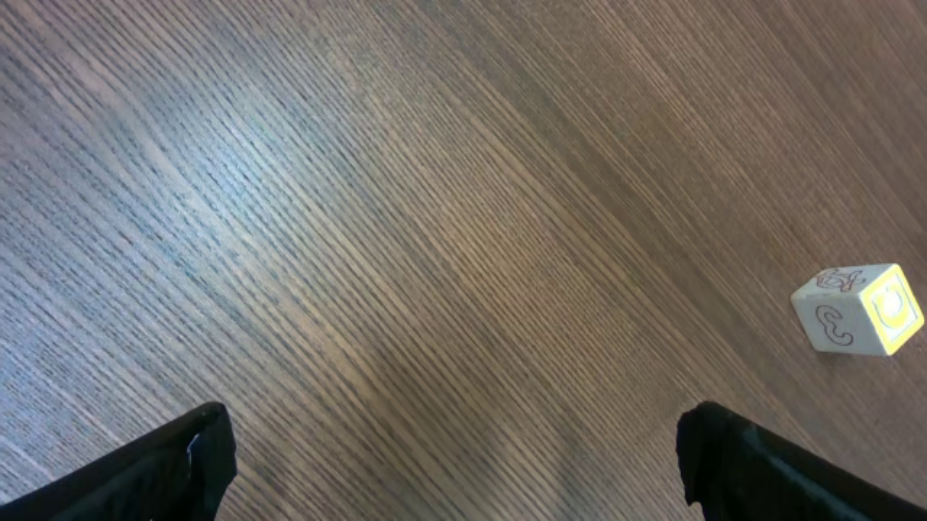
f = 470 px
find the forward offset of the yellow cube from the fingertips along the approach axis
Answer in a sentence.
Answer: Only counting the approach direction, the yellow cube is forward of the fingertip plane by 9.6 centimetres.
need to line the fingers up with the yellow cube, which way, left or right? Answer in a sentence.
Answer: The yellow cube lies to the gripper's right.
